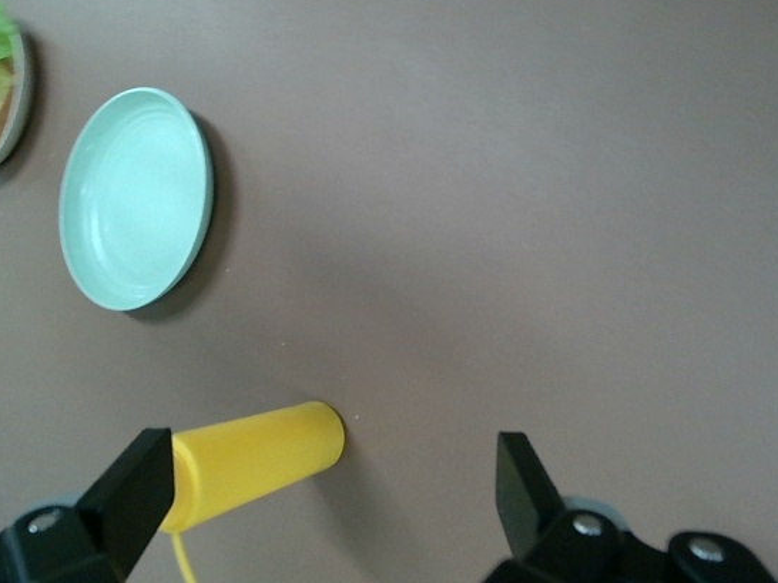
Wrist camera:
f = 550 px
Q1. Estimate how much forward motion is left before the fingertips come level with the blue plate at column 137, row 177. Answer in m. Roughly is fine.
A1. Roughly 0.36 m.

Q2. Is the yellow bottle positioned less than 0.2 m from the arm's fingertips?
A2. Yep.

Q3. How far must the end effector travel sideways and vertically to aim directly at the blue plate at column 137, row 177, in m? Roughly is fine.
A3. Left by 0.21 m, up by 0.08 m.

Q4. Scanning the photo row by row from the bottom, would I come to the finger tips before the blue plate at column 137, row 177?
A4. Yep.

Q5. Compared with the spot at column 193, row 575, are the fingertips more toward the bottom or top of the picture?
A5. Top.

